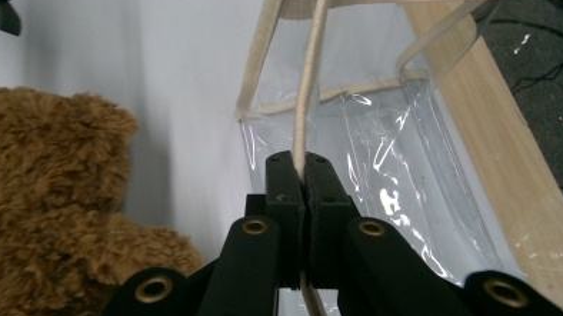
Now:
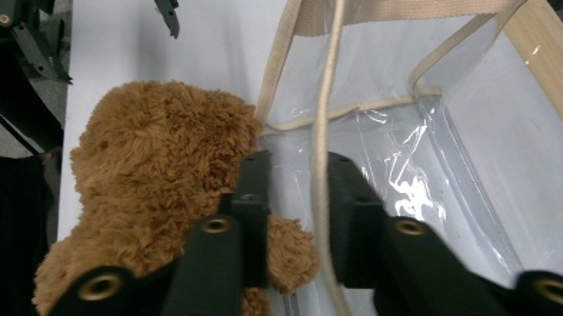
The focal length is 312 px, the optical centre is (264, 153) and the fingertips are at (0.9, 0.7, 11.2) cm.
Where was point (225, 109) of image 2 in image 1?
[78, 118]
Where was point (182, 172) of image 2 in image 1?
[12, 194]
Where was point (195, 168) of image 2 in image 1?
[30, 188]
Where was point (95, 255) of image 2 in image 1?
out of view
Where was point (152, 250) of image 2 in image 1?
out of view
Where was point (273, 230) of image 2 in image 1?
[118, 246]
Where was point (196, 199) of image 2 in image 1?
[25, 224]
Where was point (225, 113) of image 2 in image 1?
[77, 123]
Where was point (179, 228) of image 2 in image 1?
out of view
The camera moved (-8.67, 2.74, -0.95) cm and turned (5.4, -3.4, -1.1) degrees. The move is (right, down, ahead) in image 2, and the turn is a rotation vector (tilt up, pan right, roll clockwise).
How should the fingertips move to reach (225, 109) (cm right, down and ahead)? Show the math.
Same point in image 1: (78, 118)
Lens distortion: small
Without the rotation = (78, 118) rotated by (-5.4, 3.4, 1.1) degrees = (104, 145)
Disparity in x = 104 - 225 = -121 px
Pixels from centre = 104 - 264 = -160 px
Depth = (focal length * move right - pixels from centre * move ahead) / disparity = (312 * (-8.67) - (-160) * (-0.95)) / (-121) = (-2705.04 - 152) / (-121) = -2857.04 / (-121) = 23.6 cm
Right of the camera = (x - centre x) * depth / focal length = (225 - 264) * 23.6 / 312 = -3.0 cm
Down from the camera = (y - centre y) * depth / focal length = (109 - 153) * 23.6 / 312 = -3.3 cm
From the fingertips = (right, down, depth) - fingertips = (-3.0, -3.3, 23.6) - (0.9, 0.7, 11.2) = (-3.9, -4.0, 12.4) cm
Would closing now pinch that exact spot? no
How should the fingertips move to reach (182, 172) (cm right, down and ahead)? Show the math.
Same point in image 1: (12, 194)
Lens distortion: small
Without the rotation = (12, 194) rotated by (-5.4, 3.4, 1.1) degrees = (37, 217)
Disparity in x = 37 - 182 = -145 px
Pixels from centre = 37 - 264 = -227 px
Depth = (focal length * move right - pixels from centre * move ahead) / disparity = (312 * (-8.67) - (-227) * (-0.95)) / (-145) = (-2705.04 - 215.65) / (-145) = -2920.69 / (-145) = 20.1 cm
Right of the camera = (x - centre x) * depth / focal length = (182 - 264) * 20.1 / 312 = -5.3 cm
Down from the camera = (y - centre y) * depth / focal length = (172 - 153) * 20.1 / 312 = 1.2 cm
From the fingertips = (right, down, depth) - fingertips = (-5.3, 1.2, 20.1) - (0.9, 0.7, 11.2) = (-6.2, 0.5, 8.9) cm
Would closing now pinch that exact spot? no
